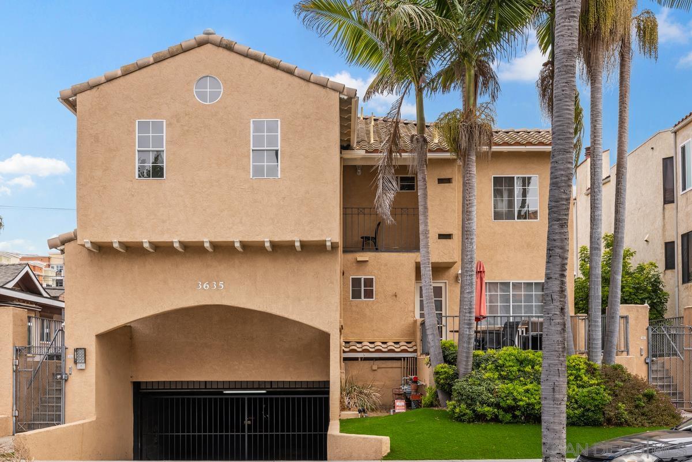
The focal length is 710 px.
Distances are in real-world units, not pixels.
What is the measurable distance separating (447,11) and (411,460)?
9938mm

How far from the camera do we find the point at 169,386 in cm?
2006

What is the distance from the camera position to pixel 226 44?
16.5 m

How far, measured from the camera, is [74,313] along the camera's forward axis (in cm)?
1677

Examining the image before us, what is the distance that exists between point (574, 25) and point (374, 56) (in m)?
8.59

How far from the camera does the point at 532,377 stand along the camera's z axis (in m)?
15.8

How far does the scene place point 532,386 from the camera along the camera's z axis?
1555 centimetres

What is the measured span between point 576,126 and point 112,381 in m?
13.4

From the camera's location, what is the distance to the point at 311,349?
1942 centimetres

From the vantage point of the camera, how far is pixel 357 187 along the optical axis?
22.1 meters

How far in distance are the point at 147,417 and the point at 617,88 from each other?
15.5 meters

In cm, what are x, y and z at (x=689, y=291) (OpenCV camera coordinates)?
(1136, 201, 2359)

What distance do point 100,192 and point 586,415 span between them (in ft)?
38.6

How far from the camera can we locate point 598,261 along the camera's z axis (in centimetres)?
1655

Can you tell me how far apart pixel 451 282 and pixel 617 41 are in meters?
8.62

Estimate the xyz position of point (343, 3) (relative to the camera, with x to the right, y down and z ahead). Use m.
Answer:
(-0.06, -5.41, 17.00)

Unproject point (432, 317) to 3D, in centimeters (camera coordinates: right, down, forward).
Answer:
(204, 204, 1677)

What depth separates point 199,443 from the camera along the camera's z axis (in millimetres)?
21891
